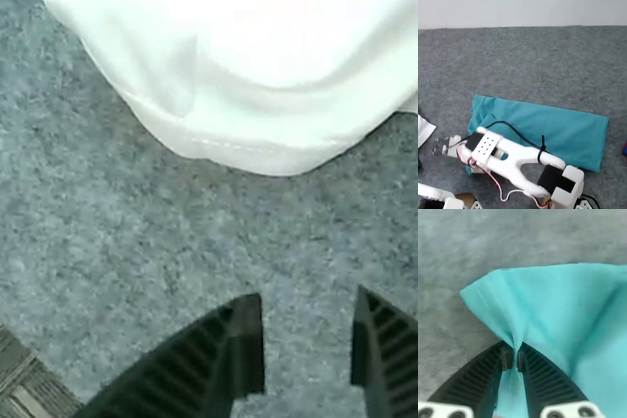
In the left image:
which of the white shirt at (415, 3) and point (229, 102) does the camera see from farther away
point (229, 102)
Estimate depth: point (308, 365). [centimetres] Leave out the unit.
21.2
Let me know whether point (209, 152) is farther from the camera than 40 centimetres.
No
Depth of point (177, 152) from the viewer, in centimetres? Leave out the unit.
20.1
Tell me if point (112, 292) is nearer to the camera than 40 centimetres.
Yes
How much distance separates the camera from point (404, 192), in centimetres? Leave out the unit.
19.4
